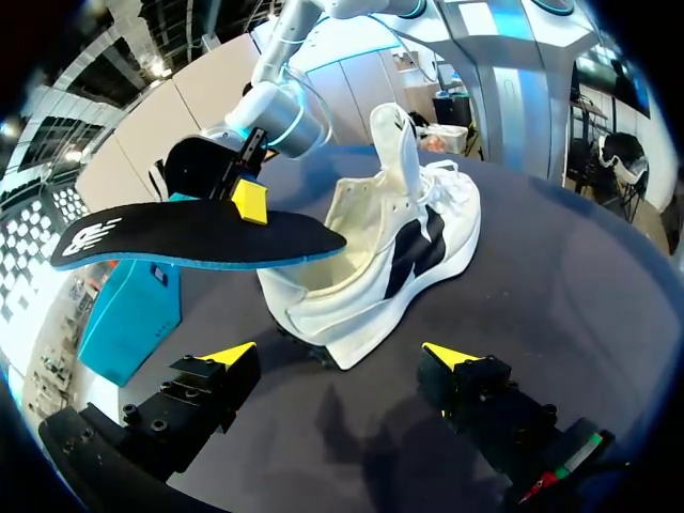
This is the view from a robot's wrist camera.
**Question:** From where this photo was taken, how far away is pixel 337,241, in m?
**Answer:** 0.179 m

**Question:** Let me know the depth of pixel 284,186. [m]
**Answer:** 0.596 m

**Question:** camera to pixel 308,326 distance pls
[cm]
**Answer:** 16.3 cm

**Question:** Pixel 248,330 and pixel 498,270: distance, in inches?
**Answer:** 12.5 in

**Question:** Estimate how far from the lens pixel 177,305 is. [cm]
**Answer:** 38.1 cm

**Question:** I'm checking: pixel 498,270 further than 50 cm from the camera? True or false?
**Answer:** False

